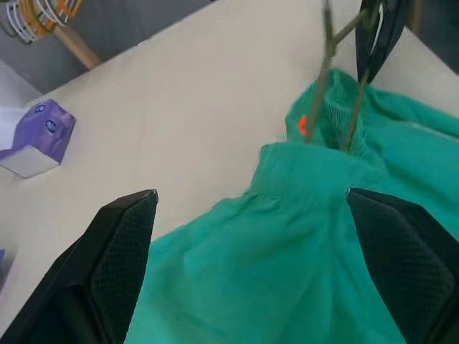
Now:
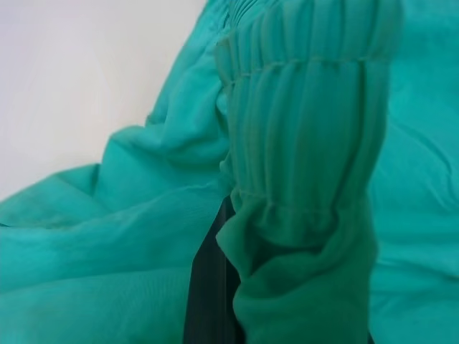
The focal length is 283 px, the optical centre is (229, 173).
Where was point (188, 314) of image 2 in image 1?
on the gripper
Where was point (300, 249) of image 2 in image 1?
out of view
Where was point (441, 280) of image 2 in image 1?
out of view
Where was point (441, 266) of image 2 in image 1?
out of view
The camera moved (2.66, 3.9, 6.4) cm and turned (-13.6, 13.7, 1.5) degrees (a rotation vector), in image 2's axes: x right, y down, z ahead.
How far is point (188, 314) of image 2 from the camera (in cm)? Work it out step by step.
In image 1: it moves with the camera, so can't triangulate
Estimated depth ≈ 6.1 cm
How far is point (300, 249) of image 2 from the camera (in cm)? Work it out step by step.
In image 1: out of view, so can't triangulate
Estimated depth ≈ 6.3 cm
